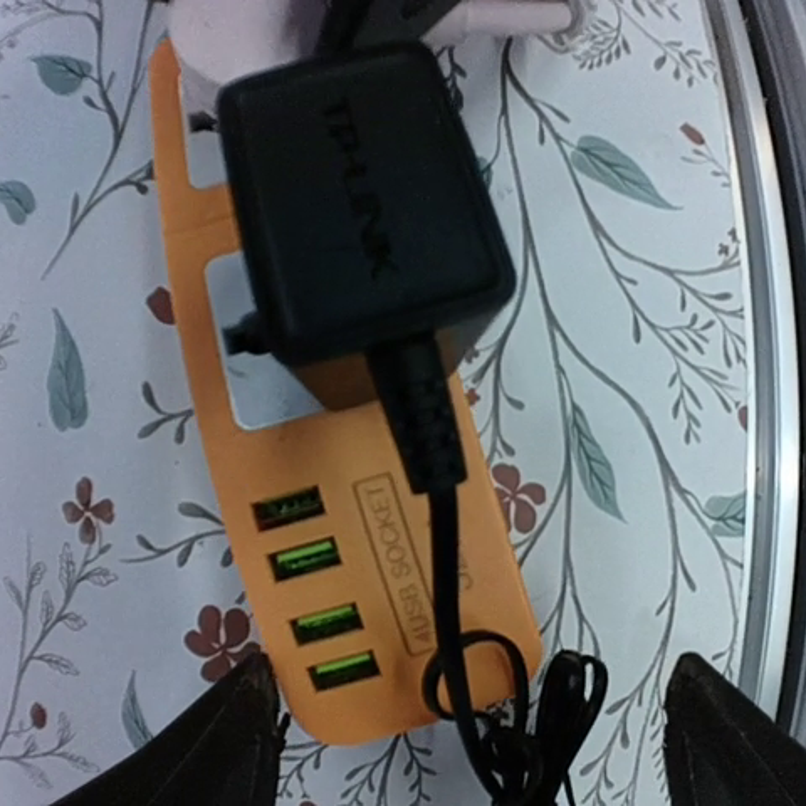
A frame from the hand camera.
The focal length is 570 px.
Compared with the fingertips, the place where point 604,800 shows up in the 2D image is lower.
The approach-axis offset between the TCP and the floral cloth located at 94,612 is 2 cm.
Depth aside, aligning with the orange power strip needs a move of 3 cm left and 3 cm up.
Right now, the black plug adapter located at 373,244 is 8 cm from the gripper tips.
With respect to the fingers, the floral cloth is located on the left.
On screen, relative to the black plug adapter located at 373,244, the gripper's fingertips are lower.
